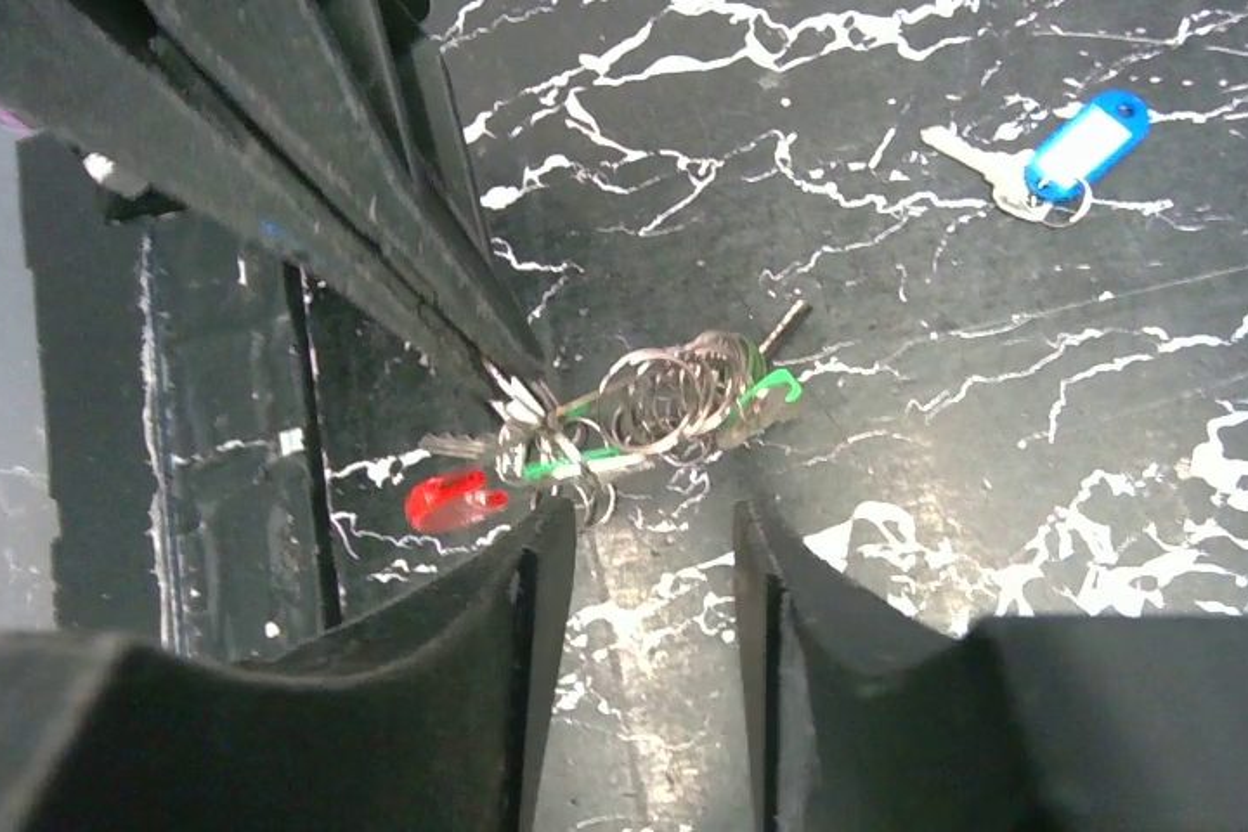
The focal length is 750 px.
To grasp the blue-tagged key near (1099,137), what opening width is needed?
Approximately 2 cm.
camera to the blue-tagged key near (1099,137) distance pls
About 26 cm from the camera.
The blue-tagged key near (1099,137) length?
Looks like 5 cm.
